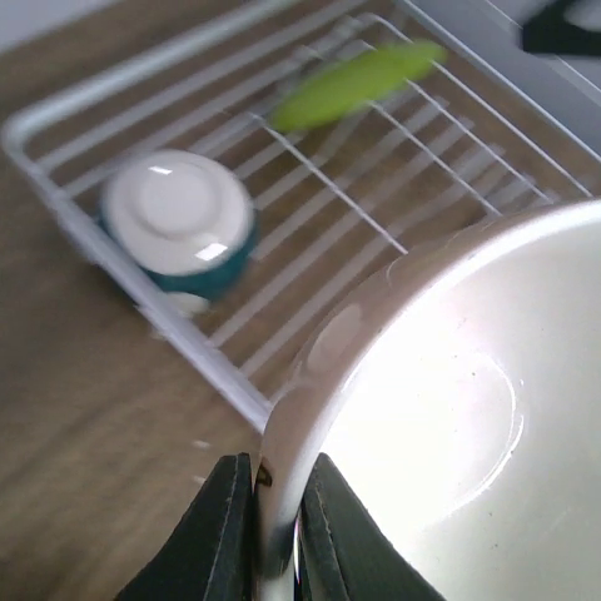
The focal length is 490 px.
Operator: Would tapping the dish rack at column 438, row 157 from the right move it closer to the middle of the image?
Robot: yes
Operator: Someone directly in front of the camera, looking back at it, wants to face the bowl at column 177, row 209. Should they turn left or right?
Robot: right
